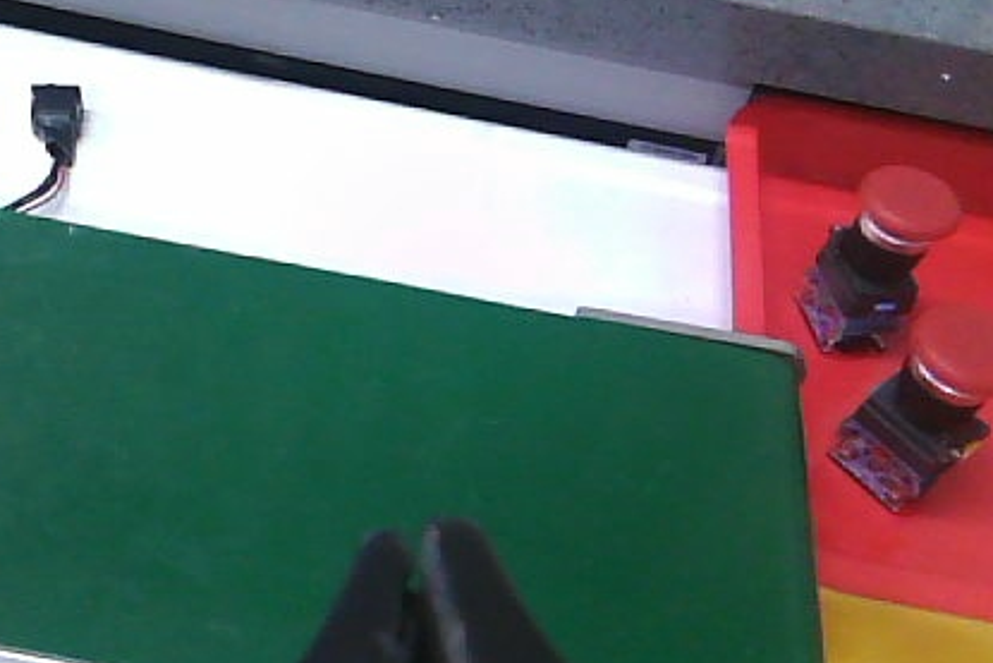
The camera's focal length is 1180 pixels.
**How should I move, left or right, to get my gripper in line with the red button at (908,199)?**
Right

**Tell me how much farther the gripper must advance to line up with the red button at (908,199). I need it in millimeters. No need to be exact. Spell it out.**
Three hundred twenty-six millimetres

